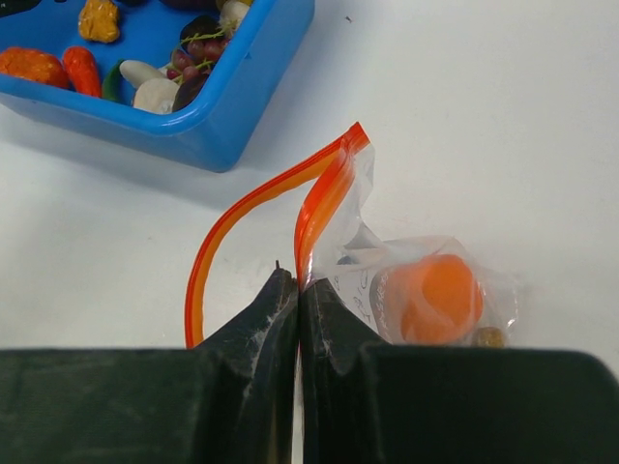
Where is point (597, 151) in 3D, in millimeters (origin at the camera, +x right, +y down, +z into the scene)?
(261, -73, 376)

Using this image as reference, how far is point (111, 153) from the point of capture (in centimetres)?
48.1

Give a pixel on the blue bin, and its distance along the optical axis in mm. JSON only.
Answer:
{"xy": [219, 121], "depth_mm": 357}

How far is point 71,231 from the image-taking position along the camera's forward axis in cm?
44.7

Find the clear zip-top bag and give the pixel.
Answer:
(422,290)

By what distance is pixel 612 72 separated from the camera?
0.406 metres

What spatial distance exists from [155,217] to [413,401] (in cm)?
43.7

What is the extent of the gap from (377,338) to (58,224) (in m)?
0.468

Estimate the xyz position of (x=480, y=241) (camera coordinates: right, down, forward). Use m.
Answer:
(0.148, 0.008, 0.362)

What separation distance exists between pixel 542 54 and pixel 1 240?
2.029 ft

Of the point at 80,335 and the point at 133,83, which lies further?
the point at 133,83

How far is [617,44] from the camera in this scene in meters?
0.417

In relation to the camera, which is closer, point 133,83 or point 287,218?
point 287,218

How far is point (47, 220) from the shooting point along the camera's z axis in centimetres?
45.9

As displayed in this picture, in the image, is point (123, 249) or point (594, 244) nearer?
point (594, 244)

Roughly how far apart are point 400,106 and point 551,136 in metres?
0.145

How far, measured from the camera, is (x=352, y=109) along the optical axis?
0.443 metres

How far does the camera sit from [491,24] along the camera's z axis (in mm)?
457

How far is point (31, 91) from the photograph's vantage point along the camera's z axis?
1.131 feet
